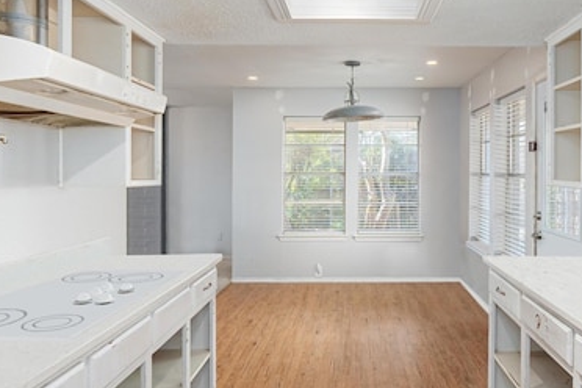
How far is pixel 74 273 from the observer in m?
2.65

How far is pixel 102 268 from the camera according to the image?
107 inches

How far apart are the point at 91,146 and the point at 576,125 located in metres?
2.53

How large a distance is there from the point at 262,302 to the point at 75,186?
123 inches

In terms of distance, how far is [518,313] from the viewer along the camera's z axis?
220 centimetres

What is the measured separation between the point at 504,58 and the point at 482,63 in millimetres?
335

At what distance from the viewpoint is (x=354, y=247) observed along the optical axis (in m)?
6.34

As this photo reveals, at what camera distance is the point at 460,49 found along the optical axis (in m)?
4.09

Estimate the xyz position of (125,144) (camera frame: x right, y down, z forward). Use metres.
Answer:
(-0.82, -0.25, 2.63)

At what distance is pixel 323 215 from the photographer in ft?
21.1

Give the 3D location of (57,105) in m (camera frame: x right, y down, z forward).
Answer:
(-0.86, -0.33, 1.99)

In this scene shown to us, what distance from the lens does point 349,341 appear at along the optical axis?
4112 millimetres

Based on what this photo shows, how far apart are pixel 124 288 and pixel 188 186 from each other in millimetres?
6147

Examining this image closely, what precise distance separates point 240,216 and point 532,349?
4528 mm

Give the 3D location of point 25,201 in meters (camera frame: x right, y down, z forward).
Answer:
(-1.18, 0.03, 2.41)

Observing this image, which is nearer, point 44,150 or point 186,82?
point 44,150

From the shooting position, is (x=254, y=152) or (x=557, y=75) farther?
(x=254, y=152)

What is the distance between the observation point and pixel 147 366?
195 centimetres

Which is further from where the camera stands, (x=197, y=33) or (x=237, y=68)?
(x=237, y=68)

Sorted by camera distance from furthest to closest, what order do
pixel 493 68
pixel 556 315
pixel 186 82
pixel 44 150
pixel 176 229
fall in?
pixel 176 229 → pixel 186 82 → pixel 493 68 → pixel 44 150 → pixel 556 315

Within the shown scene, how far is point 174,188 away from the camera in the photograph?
324 inches

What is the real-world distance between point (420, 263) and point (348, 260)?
936 mm

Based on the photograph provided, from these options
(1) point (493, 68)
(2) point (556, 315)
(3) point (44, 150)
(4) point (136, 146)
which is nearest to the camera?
(2) point (556, 315)
